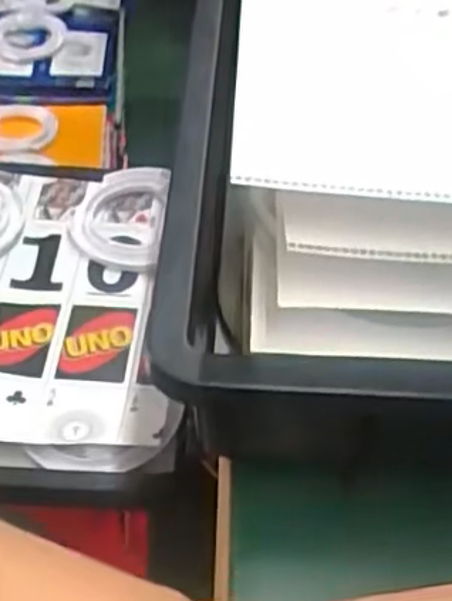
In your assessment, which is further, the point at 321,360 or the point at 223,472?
the point at 223,472

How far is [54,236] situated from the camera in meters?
0.754

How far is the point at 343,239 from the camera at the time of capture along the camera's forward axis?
26.7cm

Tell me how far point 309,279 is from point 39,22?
1374 millimetres

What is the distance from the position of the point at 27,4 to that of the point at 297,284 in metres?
1.415

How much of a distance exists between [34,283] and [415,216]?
51.4 centimetres

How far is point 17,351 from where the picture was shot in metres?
0.662

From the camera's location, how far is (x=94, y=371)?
64.9 centimetres

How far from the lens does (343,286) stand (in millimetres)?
278

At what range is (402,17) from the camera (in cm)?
34.7

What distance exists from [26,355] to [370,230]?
451 millimetres

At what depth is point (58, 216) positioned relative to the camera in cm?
77.4

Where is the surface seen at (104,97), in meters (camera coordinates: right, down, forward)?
(-0.208, -0.346, 1.401)

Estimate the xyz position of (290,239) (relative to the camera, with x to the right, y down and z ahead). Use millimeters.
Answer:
(21, -20, 267)

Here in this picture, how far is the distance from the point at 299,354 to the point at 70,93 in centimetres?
119.7

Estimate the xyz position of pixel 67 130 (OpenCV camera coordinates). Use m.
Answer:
(-0.271, -0.290, 1.396)

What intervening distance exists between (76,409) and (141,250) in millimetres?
170

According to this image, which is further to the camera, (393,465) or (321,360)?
(393,465)

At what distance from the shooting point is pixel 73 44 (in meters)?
1.452

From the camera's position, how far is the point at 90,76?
1.413m
